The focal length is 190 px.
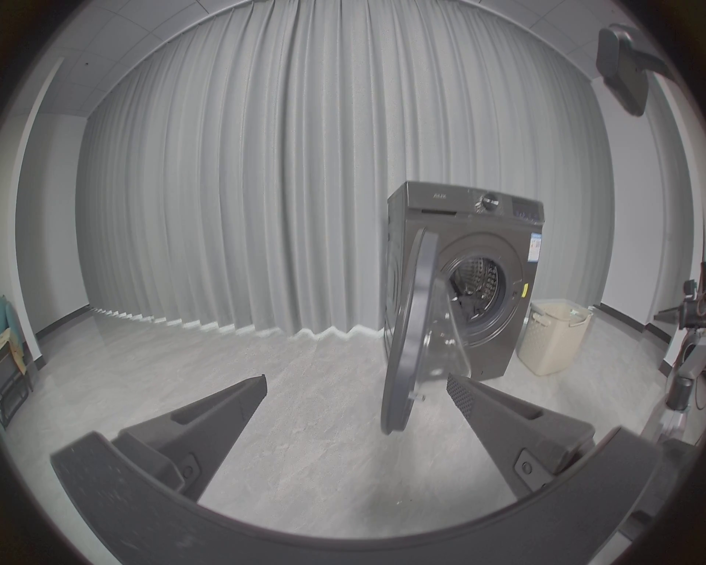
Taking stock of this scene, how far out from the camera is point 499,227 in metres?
0.56

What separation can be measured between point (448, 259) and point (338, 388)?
72.3 centimetres

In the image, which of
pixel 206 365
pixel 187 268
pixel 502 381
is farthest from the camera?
pixel 187 268

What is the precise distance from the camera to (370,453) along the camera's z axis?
512mm

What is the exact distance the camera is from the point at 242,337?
3.934 ft

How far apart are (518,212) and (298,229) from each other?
42.37 inches

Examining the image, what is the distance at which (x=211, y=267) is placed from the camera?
114.6cm

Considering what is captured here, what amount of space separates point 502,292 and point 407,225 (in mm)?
492

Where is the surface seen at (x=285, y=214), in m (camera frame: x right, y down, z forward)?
(-0.391, -0.405, 1.069)

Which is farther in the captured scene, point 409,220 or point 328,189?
point 328,189

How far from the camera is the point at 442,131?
0.88 m

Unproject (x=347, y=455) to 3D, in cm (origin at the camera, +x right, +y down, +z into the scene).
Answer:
(-1.4, 58.3, 50.5)

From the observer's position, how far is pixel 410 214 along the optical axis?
1.873ft

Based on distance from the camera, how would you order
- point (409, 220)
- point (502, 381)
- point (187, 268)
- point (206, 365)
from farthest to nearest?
1. point (187, 268)
2. point (206, 365)
3. point (502, 381)
4. point (409, 220)

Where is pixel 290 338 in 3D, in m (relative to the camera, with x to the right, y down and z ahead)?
(-0.405, 0.375, 1.219)

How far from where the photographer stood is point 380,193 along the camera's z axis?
1.02 meters

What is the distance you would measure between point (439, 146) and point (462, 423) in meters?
1.40

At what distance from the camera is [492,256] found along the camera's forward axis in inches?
23.47

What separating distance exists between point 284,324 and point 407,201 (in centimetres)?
107.7

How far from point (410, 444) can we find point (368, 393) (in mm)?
295

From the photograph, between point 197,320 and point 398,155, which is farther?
point 197,320

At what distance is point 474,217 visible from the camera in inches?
21.81
